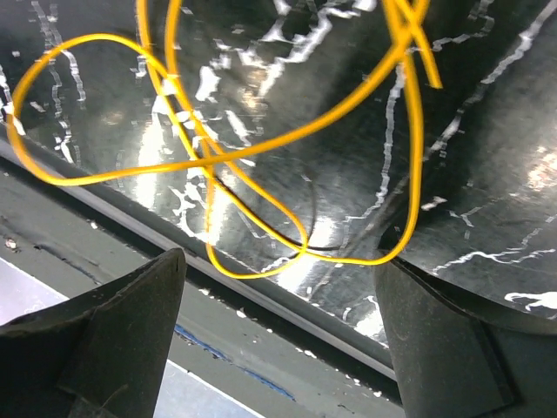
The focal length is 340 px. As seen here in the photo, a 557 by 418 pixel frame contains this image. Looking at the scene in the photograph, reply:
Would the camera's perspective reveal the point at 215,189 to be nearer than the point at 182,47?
No

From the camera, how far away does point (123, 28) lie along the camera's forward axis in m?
0.13

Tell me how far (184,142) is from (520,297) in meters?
0.16

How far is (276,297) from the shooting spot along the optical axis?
20.5 cm

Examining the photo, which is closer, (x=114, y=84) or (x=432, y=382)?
(x=432, y=382)

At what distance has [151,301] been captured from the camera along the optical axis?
0.364 feet

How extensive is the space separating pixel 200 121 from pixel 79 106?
7.0 centimetres

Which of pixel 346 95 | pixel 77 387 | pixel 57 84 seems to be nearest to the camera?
pixel 77 387

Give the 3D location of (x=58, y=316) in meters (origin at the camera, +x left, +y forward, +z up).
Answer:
(0.051, 0.077, -0.024)

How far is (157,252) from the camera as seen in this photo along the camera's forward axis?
22.4cm

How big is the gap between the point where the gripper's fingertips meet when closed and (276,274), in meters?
0.04

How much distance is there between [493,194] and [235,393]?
0.839 feet

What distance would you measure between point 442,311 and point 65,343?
0.282 ft

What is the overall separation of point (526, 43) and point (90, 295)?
0.455ft

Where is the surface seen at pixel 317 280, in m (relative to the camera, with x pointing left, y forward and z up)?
(-0.018, 0.177, -0.035)

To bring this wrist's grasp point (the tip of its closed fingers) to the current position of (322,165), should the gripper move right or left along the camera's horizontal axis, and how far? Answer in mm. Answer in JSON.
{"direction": "right", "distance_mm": 18}

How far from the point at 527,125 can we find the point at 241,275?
15.0 cm

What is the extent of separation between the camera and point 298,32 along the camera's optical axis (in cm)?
11.2

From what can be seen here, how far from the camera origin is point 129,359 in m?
0.10

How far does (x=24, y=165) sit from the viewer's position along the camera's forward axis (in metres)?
0.22

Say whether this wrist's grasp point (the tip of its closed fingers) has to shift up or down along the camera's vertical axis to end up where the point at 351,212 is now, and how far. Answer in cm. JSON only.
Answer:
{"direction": "up", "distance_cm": 1.9}

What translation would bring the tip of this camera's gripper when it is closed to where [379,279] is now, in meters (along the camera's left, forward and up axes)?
(-0.042, -0.008, -0.008)

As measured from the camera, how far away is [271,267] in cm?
18.4

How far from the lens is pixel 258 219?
0.17 m

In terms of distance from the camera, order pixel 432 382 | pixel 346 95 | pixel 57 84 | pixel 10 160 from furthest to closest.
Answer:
pixel 10 160, pixel 57 84, pixel 346 95, pixel 432 382

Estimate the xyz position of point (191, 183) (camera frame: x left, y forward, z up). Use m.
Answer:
(0.045, 0.170, 0.015)

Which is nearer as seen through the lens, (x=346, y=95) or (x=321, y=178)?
(x=346, y=95)
